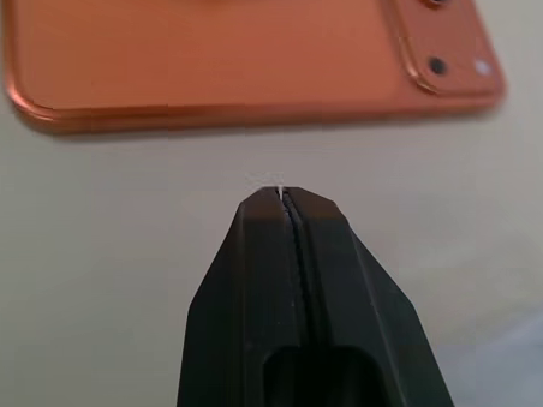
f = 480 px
Query: Please identify which of the spot at pixel (5, 89) and the spot at pixel (244, 121) is nearest the camera.
Result: the spot at pixel (5, 89)
Query: Is distance camera to the spot at pixel (365, 268) smaller than 3.7 centimetres? (yes/no)
Result: no
Query: I need to know which is nearer the camera, the spot at pixel (470, 107) or the spot at pixel (230, 239).
Result: the spot at pixel (230, 239)
